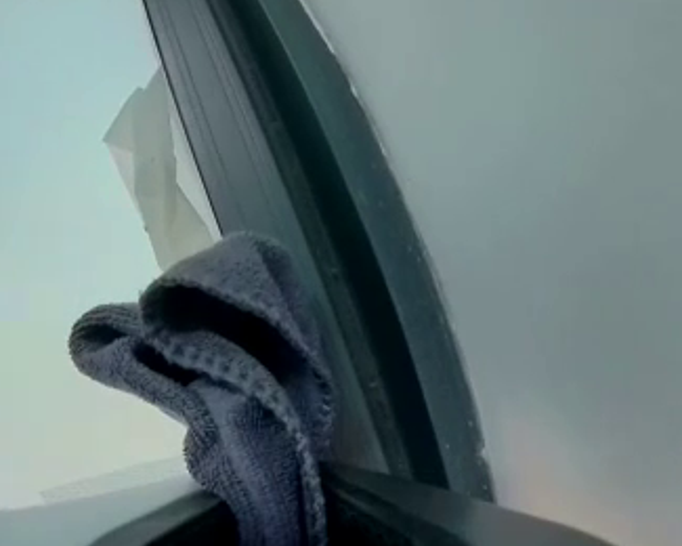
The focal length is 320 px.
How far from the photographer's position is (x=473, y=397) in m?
0.113

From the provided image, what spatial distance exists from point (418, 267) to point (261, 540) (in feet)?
0.339

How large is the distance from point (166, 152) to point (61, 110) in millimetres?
185

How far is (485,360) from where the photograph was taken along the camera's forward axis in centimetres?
10.4

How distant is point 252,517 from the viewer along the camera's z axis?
71 millimetres

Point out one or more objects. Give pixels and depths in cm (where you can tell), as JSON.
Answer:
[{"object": "cloth", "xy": [225, 393], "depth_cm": 8.1}, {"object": "white wall", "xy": [632, 162]}]

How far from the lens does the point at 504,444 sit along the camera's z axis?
0.338 feet

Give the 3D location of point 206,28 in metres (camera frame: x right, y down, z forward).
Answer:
(-0.061, -0.121, 0.128)

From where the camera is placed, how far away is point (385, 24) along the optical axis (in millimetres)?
91

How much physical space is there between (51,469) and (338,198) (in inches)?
16.88

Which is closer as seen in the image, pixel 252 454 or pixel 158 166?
pixel 252 454

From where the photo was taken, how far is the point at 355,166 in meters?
0.114

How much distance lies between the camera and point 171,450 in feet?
0.894

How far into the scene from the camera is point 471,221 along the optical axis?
9.6 cm

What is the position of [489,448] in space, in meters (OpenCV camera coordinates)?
(0.061, 0.067, 0.110)

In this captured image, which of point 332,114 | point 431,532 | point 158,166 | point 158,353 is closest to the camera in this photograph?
point 431,532

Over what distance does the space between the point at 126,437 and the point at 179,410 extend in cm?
28.7
